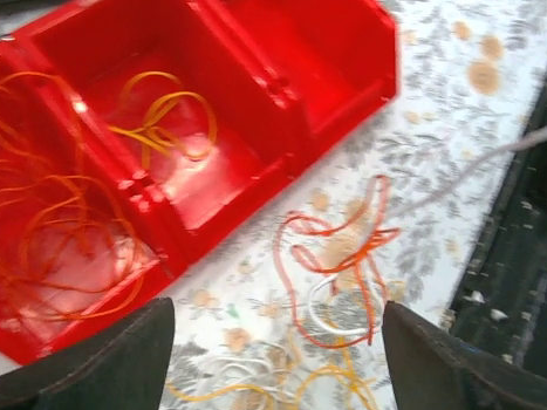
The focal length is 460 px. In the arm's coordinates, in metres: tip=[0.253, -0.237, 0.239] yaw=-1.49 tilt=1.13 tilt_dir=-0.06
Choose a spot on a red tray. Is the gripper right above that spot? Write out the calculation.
Red tray: at (287, 53)
Where the gripper would land: (202, 342)
Error right in the image: about 0.064 m
Error up in the image: about 0.261 m
Image right, in the arm's axes = (cos(yaw), sin(yaw)) = (cos(-1.49), sin(-1.49)) = (0.081, -0.997)
Image up, in the arm's axes = (-sin(yaw), cos(yaw)) = (0.997, 0.081)
Move = error right * image right + error up * image up = 0.064 * (0.081, -0.997) + 0.261 * (0.997, 0.081) = (0.265, -0.043) m
New position = tip + move = (0.253, -0.237) + (0.265, -0.043) = (0.518, -0.280) m
Length of the move = sqrt(0.265^2 + (-0.043)^2) = 0.268 m
Lined up (within 0.02 m)? 0.268 >= 0.02, so no
